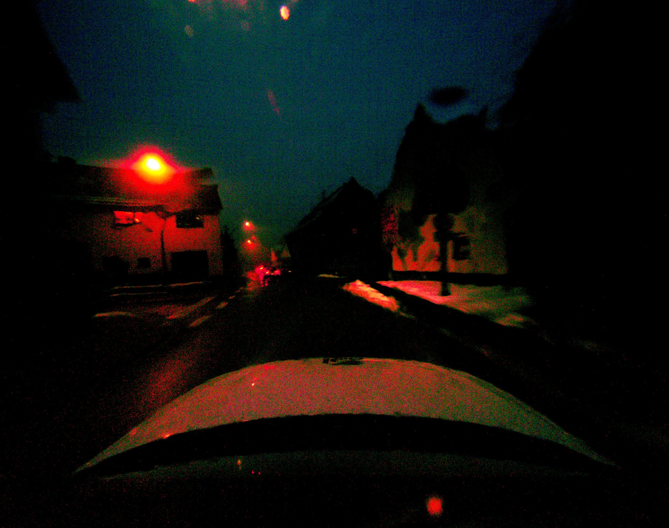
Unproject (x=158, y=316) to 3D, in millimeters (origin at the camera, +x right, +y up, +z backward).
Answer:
(-5917, -1738, -8200)

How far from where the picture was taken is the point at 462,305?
7649 millimetres

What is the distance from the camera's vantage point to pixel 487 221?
11230 mm

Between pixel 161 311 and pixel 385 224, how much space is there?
12.4m

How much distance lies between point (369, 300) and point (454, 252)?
5998mm

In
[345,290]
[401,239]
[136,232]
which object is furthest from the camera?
[136,232]

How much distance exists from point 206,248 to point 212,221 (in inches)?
88.0

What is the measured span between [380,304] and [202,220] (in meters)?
17.5

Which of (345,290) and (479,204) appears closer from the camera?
(479,204)

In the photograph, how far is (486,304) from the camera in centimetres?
742

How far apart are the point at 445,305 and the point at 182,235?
777 inches

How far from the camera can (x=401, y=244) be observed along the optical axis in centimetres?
1665

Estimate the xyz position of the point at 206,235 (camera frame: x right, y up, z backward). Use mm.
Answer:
(-10725, 2189, -20270)

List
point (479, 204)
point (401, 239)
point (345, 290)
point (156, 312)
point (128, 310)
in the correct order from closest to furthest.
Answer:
point (156, 312) < point (128, 310) < point (479, 204) < point (345, 290) < point (401, 239)

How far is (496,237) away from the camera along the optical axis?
10930 millimetres

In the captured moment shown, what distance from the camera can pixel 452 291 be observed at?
9.33 m

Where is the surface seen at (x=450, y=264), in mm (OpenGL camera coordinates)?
(5871, -79, -13190)

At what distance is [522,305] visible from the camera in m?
7.07

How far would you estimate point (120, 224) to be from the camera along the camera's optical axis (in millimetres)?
17780

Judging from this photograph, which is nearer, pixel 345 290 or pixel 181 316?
pixel 181 316

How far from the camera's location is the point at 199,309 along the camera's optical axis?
9.34 meters

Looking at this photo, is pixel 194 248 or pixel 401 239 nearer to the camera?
pixel 401 239

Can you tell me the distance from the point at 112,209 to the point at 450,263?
22427mm
